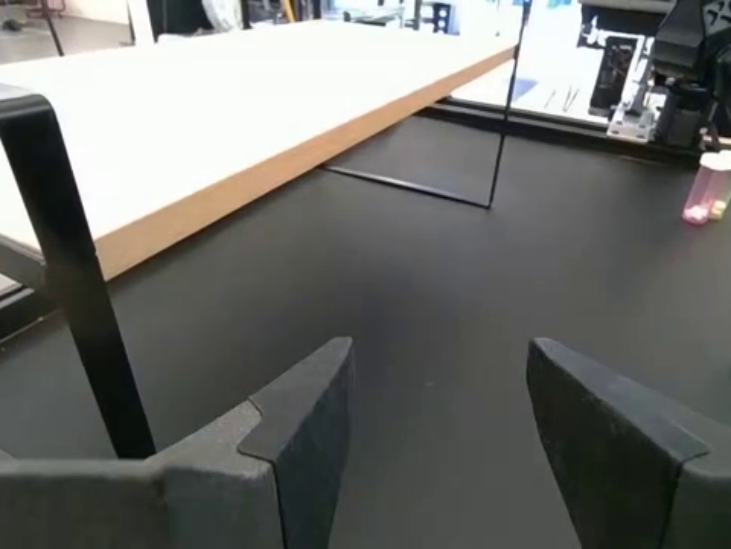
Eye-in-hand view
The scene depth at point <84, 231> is 11.1 cm.
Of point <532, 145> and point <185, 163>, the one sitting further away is point <532, 145>.
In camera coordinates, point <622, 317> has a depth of 33.2 cm.
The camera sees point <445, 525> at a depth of 21.0 cm.
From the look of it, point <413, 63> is 32.0 cm from the camera.
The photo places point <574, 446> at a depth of 8.1 cm.
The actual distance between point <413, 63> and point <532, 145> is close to 36.1 cm.
